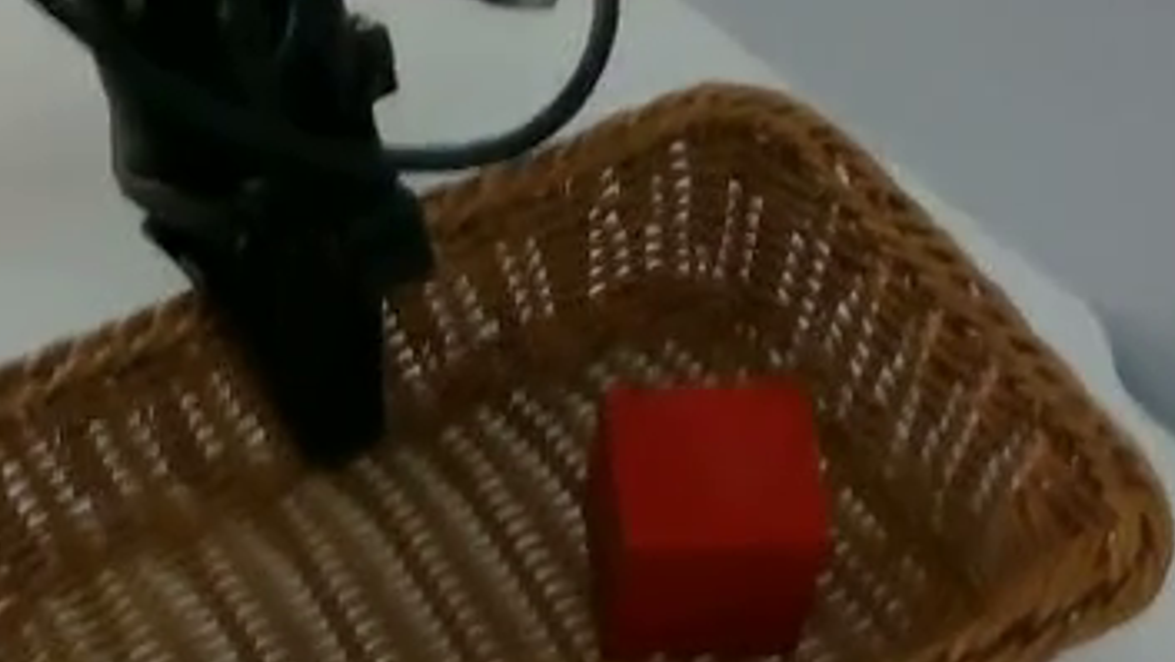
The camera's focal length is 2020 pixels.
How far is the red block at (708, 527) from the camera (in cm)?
58.7
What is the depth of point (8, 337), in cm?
70.8
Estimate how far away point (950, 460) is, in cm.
60.3
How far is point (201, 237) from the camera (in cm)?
49.8
